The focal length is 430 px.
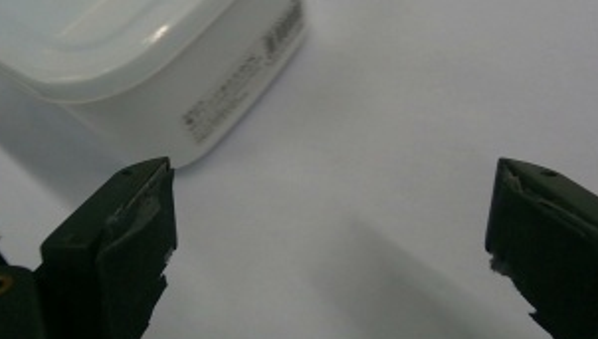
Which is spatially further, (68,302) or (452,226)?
(452,226)

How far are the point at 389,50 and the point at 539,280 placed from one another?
0.128 meters

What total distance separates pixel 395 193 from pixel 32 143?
6.12 inches

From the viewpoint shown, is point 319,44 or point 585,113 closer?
point 585,113

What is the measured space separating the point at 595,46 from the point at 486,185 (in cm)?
8.0

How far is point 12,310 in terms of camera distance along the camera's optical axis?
0.186ft

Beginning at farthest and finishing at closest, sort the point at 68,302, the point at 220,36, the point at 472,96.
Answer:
the point at 472,96 → the point at 220,36 → the point at 68,302

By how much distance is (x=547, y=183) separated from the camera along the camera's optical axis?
8.1 centimetres

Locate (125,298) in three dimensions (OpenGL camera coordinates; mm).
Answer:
(-28, -21, -70)

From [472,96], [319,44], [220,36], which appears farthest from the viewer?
[319,44]

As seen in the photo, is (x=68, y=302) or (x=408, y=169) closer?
(x=68, y=302)

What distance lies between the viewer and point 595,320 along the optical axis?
0.219ft

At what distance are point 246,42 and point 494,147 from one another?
97mm

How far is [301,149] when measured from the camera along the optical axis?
16.7cm

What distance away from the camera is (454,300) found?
135 mm

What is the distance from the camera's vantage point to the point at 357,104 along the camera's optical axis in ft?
0.570

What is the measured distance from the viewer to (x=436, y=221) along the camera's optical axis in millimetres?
148

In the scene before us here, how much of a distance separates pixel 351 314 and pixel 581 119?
110mm

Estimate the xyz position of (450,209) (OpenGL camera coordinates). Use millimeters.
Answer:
(52, -14, -149)

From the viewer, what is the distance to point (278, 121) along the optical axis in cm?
17.5

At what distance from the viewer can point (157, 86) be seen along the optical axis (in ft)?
0.429

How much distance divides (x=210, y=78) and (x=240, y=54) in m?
0.015

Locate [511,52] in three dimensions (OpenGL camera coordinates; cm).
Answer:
(8.7, 4.8, -17.6)
